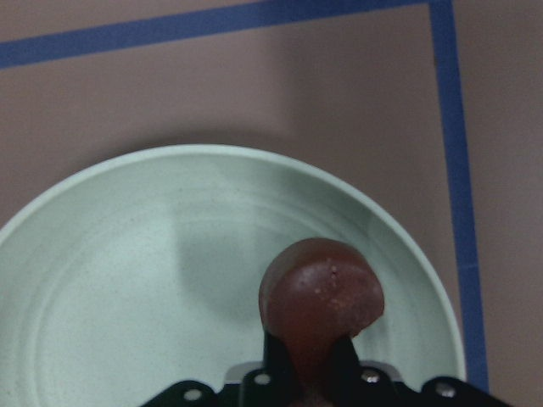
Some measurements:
the spot at column 401, row 310 depth from viewpoint: 6 inches
the spot at column 302, row 165 distance from viewpoint: 5 inches
est. distance the spot at column 401, row 310 to the spot at column 529, row 374: 3 inches
